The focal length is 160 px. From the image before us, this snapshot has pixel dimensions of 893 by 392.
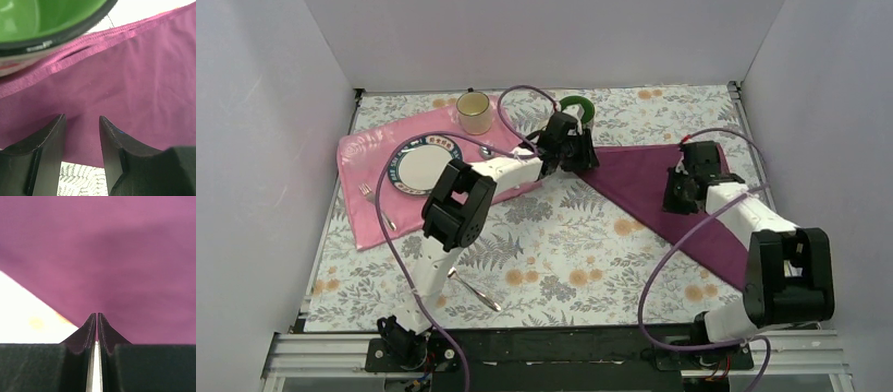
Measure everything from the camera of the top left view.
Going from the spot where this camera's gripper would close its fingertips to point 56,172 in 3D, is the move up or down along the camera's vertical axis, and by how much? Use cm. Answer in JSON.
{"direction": "down", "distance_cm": 3.1}

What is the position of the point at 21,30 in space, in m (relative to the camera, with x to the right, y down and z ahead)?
(-0.062, -0.055, 0.125)

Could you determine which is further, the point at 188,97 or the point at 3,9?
the point at 188,97

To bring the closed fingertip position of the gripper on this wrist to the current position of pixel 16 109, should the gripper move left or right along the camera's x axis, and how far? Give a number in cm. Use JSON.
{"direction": "left", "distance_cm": 5.3}

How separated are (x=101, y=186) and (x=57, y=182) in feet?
0.338

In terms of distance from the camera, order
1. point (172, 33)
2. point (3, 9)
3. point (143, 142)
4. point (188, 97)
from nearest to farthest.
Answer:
point (3, 9) < point (143, 142) < point (172, 33) < point (188, 97)

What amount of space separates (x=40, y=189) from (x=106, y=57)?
147 millimetres

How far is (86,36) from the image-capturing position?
6.47 inches

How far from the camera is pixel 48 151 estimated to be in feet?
0.261

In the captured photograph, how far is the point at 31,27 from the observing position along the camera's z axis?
0.129m

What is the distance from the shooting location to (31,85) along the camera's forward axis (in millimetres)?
134

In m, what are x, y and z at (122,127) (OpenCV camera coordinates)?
(0.030, 0.036, 0.203)

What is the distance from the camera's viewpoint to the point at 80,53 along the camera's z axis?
0.162 m

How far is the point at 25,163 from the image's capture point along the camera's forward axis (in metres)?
0.048

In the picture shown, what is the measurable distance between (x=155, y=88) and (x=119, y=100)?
0.071m

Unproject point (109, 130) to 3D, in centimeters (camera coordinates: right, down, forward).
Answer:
(0.7, 2.1, 10.4)

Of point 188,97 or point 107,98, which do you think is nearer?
point 107,98

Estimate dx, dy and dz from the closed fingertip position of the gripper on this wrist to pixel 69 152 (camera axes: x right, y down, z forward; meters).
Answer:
(-0.014, 0.036, 0.012)

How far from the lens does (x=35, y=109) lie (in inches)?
5.43

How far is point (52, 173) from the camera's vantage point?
3.50 inches

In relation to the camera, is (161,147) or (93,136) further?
(161,147)

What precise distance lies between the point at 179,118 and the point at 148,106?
8.7 cm

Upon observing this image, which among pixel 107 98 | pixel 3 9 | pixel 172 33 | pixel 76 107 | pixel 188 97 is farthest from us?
pixel 188 97

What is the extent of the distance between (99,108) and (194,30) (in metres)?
0.236

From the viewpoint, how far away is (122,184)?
0.220 ft

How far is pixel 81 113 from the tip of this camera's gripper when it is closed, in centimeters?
1.9

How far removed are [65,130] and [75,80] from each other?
0.051 m
